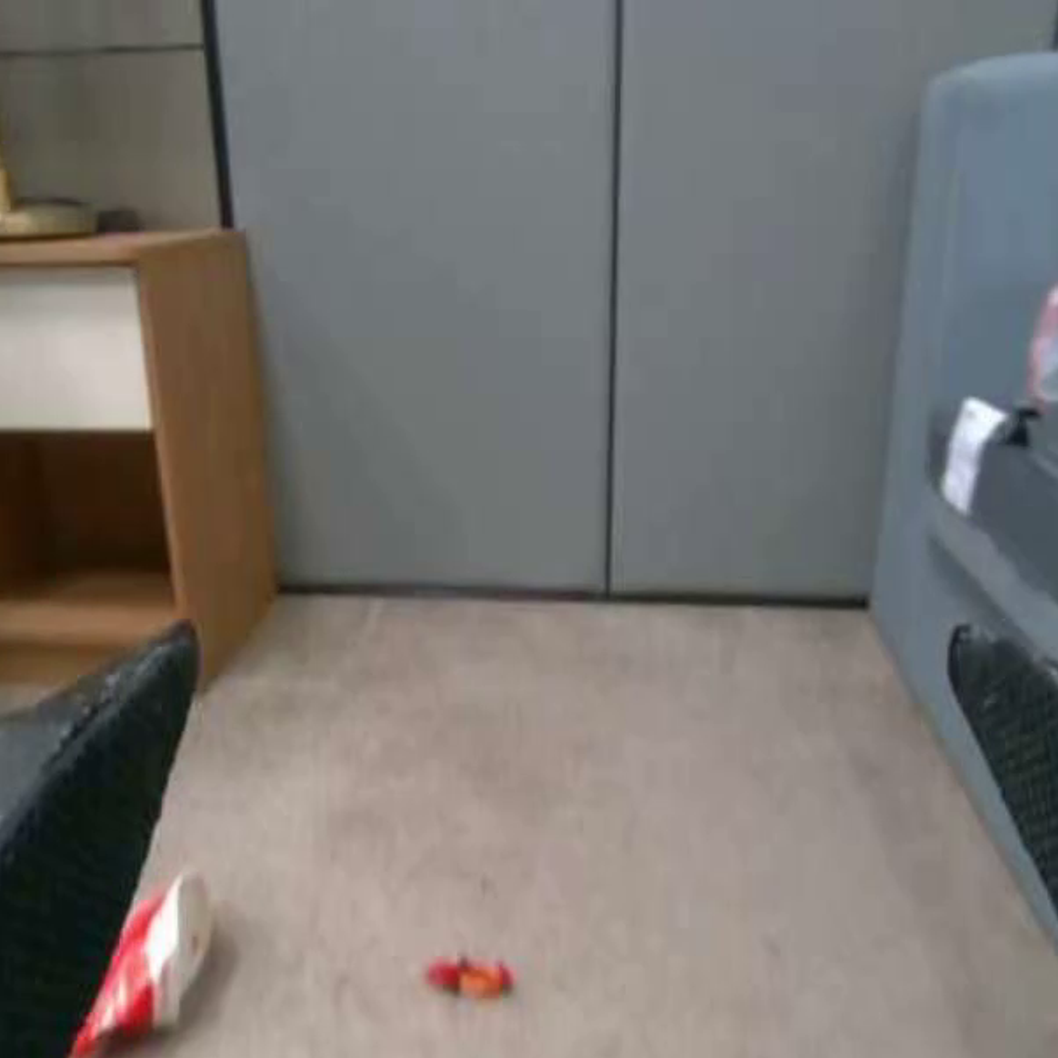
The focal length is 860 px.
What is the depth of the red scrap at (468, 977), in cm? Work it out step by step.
True span: about 7.8 cm
Edge pixels: (426, 970), (514, 985)
Apparent span = sqrt((514 - 426)^2 + (985 - 970)^2) = 89 px
Depth = focal length * true span / apparent span = 860 * 7.8 / 89 = 75.4 cm
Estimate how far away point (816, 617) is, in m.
1.332
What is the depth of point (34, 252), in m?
0.994
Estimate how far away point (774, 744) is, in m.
1.047
